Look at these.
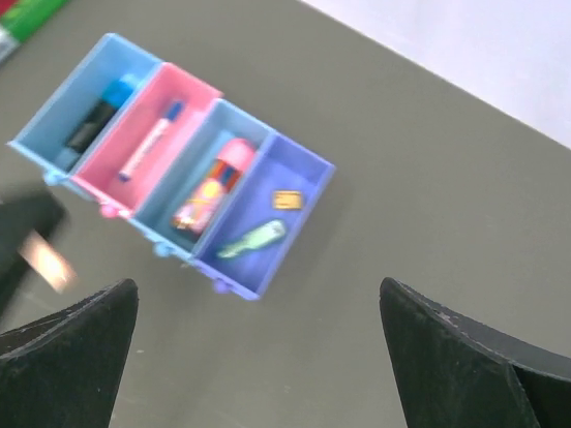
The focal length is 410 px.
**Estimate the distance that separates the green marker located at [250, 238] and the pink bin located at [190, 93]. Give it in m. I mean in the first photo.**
I get 0.188 meters.

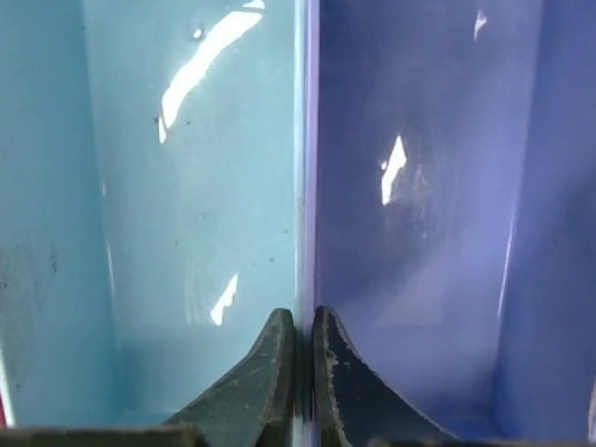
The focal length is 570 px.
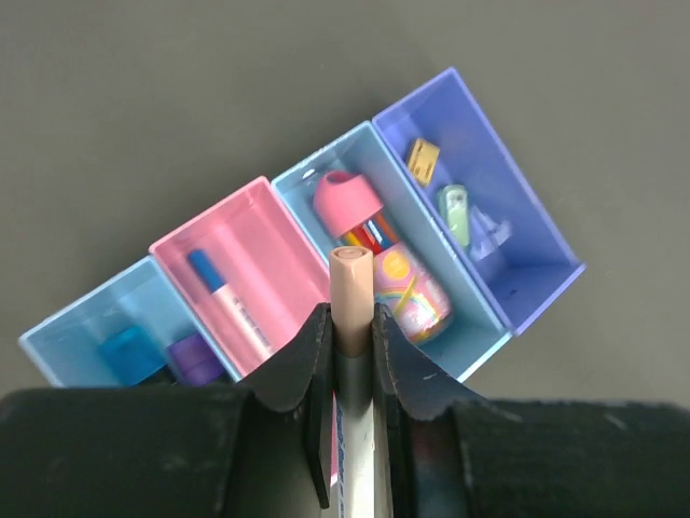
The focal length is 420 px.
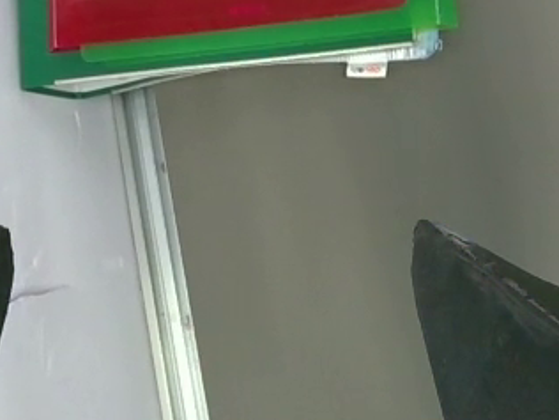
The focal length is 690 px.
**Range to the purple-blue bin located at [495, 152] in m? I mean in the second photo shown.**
The purple-blue bin located at [495, 152] sits about 0.177 meters away.

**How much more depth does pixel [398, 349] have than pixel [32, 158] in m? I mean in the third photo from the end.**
By about 0.050 meters.

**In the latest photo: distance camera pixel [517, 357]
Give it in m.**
I'd estimate 0.103 meters.

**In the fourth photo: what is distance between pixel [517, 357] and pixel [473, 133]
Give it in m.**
0.360 meters or so.

